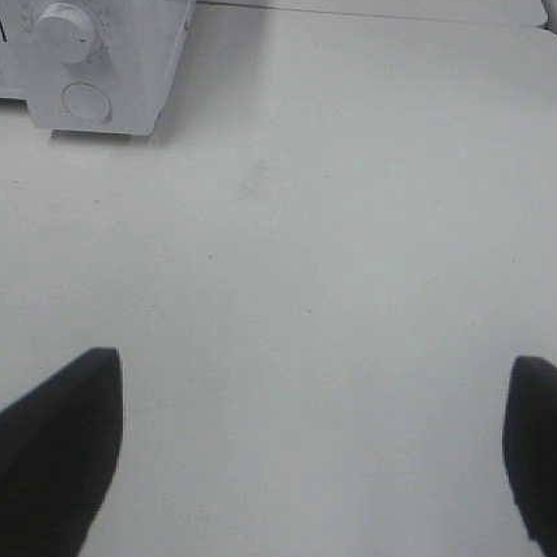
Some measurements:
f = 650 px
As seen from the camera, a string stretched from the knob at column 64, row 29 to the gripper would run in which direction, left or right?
Right.
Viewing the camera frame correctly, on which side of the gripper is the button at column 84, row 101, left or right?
Left.
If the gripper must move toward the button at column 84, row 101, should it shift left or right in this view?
Left.
